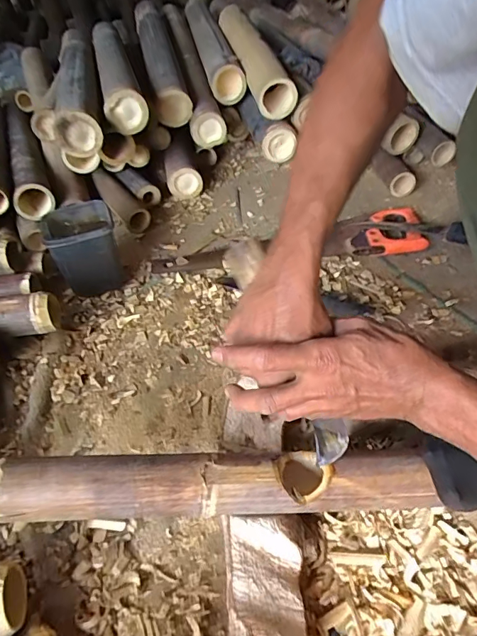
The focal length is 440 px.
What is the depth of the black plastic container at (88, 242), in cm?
75.9
